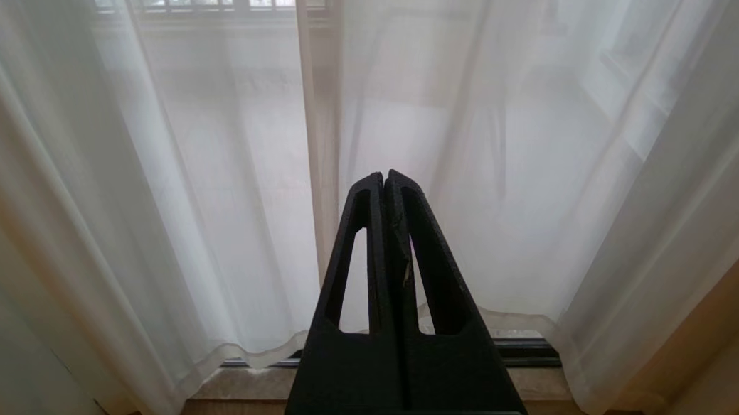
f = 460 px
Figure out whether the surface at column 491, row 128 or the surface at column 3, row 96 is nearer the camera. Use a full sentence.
The nearer to the camera, of the surface at column 3, row 96 and the surface at column 491, row 128, is the surface at column 3, row 96.
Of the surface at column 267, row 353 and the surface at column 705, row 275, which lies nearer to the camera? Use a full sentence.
Of the surface at column 267, row 353 and the surface at column 705, row 275, nearest the camera position is the surface at column 705, row 275.
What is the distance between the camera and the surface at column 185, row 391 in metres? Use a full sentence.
The distance from the camera to the surface at column 185, row 391 is 1.031 meters.
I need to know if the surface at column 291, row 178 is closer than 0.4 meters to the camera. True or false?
false
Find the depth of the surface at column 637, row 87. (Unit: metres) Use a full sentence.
The surface at column 637, row 87 lies at roughly 0.661 meters from the camera.
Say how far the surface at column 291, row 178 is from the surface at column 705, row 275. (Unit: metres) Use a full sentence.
As the crow flies, the surface at column 291, row 178 to the surface at column 705, row 275 is 0.672 meters.
